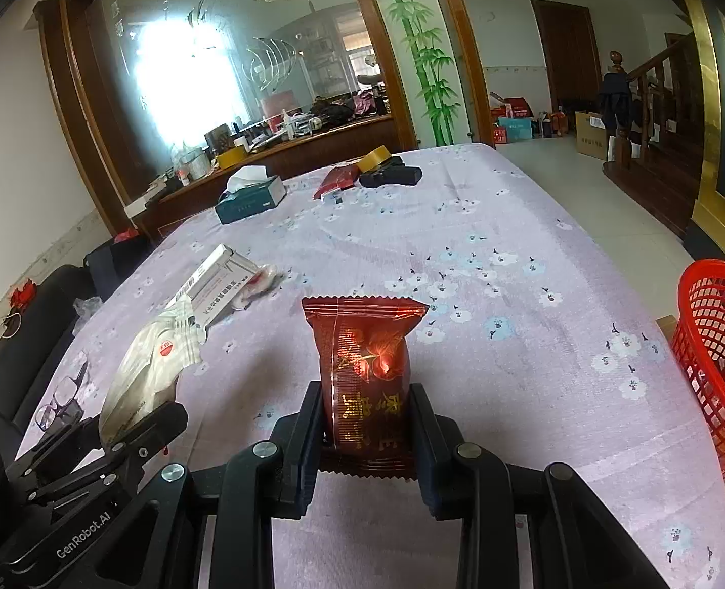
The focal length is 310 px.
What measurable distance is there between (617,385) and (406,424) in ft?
0.511

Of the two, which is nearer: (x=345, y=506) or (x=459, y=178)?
(x=345, y=506)

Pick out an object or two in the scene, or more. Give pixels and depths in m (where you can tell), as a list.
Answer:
- red basket (712, 314)
- red snack packet (366, 374): 0.103 m

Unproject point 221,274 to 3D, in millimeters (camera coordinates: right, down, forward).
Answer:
(-147, -22, 301)

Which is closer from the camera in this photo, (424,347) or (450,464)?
(450,464)

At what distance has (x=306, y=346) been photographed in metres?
0.266

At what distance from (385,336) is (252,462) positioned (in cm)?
6.3

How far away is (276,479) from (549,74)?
4980 mm

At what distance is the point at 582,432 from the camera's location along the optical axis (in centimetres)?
13.3

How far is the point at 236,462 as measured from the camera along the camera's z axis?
2.62 inches

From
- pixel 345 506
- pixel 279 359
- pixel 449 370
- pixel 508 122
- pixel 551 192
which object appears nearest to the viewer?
pixel 345 506

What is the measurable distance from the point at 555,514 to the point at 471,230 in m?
0.330

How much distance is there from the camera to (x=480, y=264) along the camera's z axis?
0.945 feet

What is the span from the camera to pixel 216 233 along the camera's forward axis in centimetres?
62.5

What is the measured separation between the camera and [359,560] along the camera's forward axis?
4.65 inches

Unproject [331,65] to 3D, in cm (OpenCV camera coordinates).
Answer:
(-11.8, -88.7, 95.8)

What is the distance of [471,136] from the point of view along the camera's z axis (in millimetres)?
939

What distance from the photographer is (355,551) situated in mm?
123
